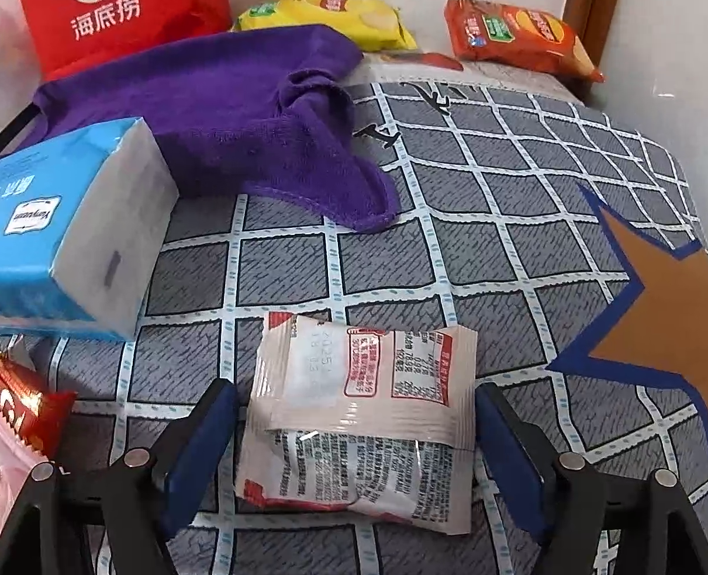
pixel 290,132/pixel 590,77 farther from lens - Pixel 590,77.
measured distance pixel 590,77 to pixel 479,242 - 0.370 m.
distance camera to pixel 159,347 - 0.124 m.
